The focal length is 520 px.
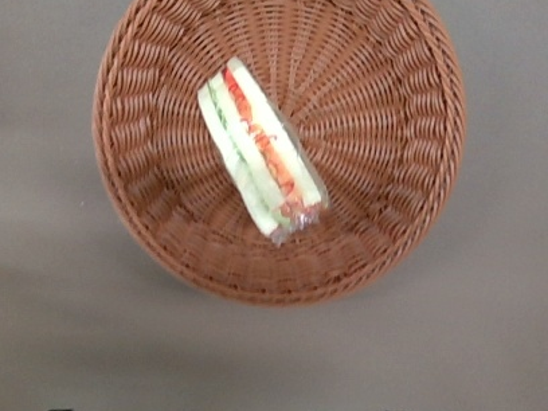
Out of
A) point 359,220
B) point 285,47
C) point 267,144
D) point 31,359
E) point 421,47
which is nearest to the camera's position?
point 267,144

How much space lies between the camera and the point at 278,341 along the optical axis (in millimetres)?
522

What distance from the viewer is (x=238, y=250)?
1.569ft

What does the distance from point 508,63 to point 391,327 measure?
0.264 m

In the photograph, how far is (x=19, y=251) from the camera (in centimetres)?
49.7

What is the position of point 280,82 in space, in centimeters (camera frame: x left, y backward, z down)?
(-0.5, -44.4, -10.1)

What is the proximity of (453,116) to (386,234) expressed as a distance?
111 mm

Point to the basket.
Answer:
[390,71]

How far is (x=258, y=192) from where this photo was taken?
0.367m

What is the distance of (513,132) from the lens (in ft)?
1.542

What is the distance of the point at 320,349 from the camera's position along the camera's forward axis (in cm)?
52.5

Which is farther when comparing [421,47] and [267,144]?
[421,47]

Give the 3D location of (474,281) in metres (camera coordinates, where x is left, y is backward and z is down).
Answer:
(-0.197, -0.506, 0.075)

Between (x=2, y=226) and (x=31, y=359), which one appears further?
(x=31, y=359)

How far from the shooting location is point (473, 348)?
524mm

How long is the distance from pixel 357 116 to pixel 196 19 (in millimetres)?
154

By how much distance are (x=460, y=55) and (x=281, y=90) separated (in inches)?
6.12

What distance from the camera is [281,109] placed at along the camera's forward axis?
0.446m

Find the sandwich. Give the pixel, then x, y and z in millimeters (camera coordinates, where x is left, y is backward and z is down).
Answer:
(262,148), at (8, -380, -40)
